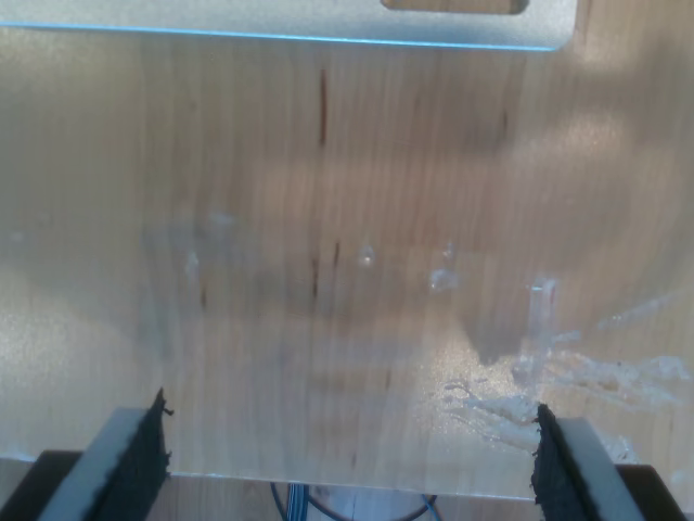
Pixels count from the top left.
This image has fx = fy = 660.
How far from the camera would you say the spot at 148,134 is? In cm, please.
14.3 cm.

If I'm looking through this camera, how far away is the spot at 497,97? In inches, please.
5.5 in.

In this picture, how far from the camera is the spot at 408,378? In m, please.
0.159 m.

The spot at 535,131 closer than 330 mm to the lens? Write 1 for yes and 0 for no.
1

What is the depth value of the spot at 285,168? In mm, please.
145 mm.

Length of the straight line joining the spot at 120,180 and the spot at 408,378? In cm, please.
8.0 cm.

